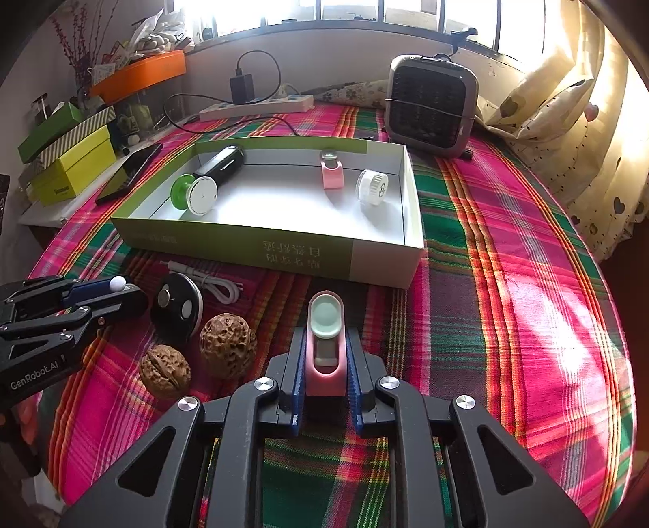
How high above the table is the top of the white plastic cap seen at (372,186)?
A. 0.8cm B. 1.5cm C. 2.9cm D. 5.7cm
C. 2.9cm
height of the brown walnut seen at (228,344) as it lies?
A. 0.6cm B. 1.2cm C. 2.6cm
C. 2.6cm
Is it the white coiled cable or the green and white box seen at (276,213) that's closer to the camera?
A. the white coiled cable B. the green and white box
A. the white coiled cable
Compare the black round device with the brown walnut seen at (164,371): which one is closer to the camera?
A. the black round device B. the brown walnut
B. the brown walnut
